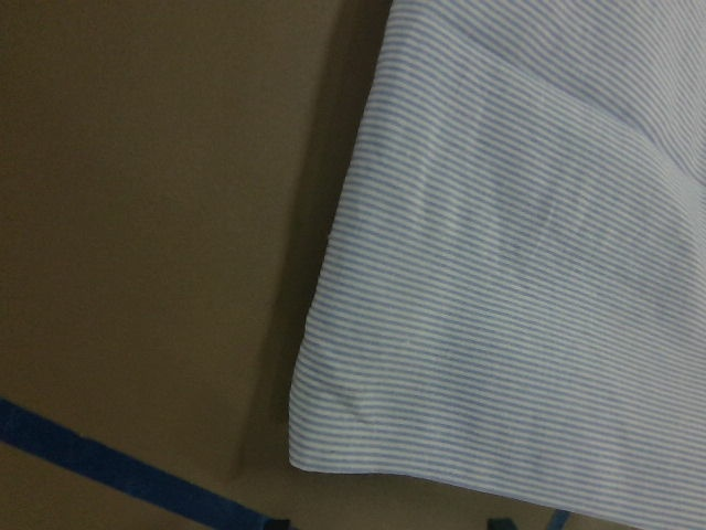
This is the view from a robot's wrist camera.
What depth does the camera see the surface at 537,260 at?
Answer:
18.5 cm.
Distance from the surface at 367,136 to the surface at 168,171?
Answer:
5.8 cm.
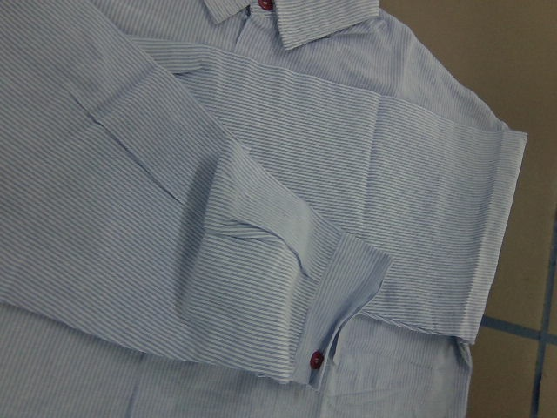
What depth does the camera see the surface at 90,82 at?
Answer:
26.5 cm.
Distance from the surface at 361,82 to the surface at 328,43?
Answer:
4.3 cm.
